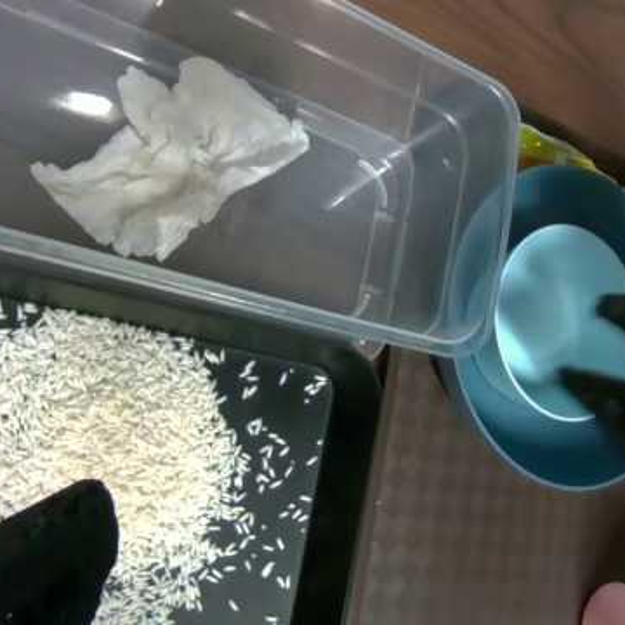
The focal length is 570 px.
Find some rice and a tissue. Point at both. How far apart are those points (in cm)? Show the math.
Rice: at (66, 400), depth ≈ 25.8 cm
Tissue: at (209, 139), depth ≈ 27.2 cm
Difference in the image plane ≈ 13.8 cm
Depth difference = 27.2 − 25.8 = 1.4 cm
Total distance = √(difference in the image plane² + depth difference²) = √(13.8² + 1.4²) = 13.9 cm
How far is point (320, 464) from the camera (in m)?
0.314
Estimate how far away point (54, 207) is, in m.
0.265
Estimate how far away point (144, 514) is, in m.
0.269
